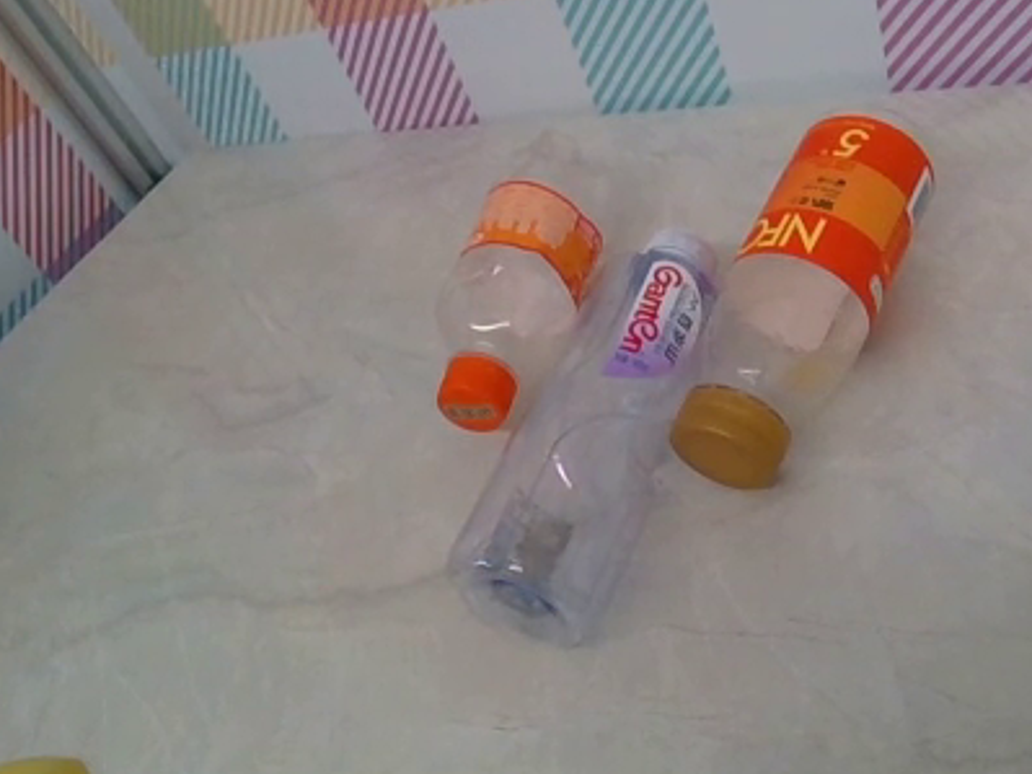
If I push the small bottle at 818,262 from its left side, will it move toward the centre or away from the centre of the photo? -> Away from the centre.
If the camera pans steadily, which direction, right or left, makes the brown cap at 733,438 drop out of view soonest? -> Left.
